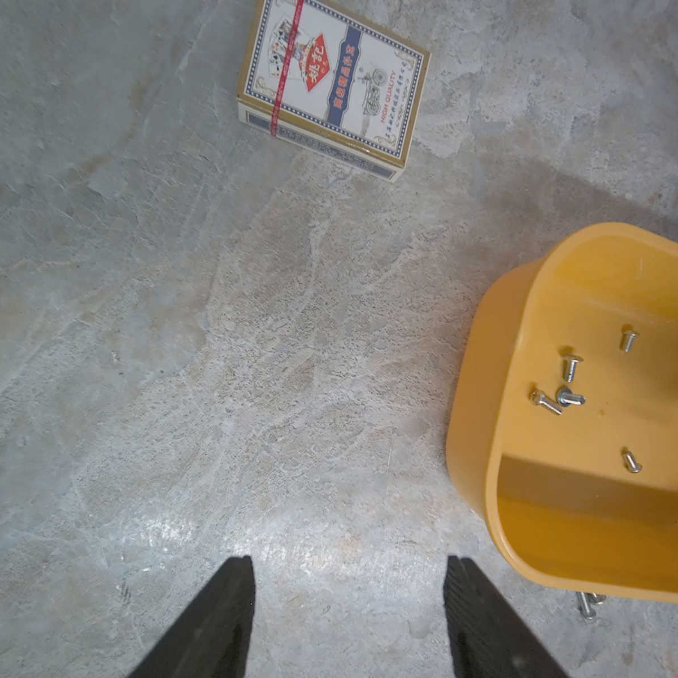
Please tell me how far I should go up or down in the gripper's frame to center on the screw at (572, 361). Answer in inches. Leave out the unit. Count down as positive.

+0.9

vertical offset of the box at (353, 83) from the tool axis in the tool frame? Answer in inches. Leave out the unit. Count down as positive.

-4.6

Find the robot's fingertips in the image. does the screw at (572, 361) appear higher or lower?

higher

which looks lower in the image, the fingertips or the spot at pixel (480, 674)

the spot at pixel (480, 674)

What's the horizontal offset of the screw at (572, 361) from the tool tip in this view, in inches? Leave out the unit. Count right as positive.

+5.5

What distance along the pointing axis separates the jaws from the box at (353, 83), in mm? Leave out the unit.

161

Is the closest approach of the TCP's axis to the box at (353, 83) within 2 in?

no

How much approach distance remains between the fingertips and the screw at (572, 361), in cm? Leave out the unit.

15.0

